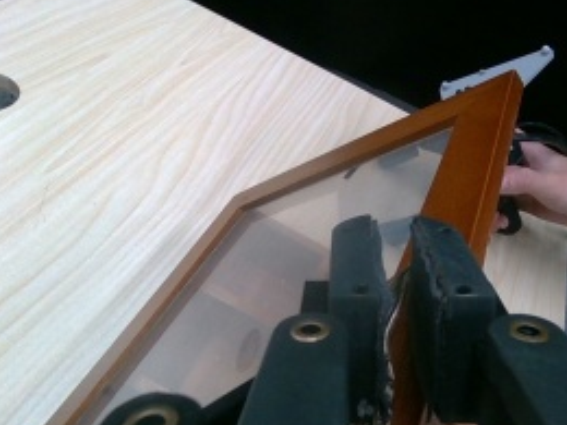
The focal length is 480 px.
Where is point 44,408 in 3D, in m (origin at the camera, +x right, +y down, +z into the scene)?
(-0.130, 0.109, 0.277)

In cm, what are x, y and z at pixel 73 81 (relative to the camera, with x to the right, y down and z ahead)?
(-18.2, -11.5, 44.6)

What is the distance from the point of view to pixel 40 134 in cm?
40.0

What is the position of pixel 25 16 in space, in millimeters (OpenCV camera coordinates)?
(-241, -185, 488)

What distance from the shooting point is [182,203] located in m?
0.387

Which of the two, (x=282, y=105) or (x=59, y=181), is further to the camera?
(x=282, y=105)

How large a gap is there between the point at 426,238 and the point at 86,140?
0.368m

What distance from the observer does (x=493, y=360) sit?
0.066 meters

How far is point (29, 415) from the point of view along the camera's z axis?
27.3cm

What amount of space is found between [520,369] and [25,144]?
40.8 centimetres

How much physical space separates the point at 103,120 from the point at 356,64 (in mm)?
442

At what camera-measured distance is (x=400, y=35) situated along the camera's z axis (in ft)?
2.245

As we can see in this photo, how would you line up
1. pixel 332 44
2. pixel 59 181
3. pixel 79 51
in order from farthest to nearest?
1. pixel 332 44
2. pixel 79 51
3. pixel 59 181

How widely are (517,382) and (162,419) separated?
0.152 feet

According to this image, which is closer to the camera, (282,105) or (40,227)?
(40,227)

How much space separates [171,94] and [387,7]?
37.1cm

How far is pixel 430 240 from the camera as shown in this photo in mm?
93

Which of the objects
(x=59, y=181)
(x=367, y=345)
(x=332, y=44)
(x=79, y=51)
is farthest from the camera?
(x=332, y=44)

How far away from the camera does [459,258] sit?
86 mm

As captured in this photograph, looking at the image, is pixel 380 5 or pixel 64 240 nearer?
pixel 64 240

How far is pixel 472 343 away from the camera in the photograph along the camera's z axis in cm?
7.3

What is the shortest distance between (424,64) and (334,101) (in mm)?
256

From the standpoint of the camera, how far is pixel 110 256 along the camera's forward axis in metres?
0.345
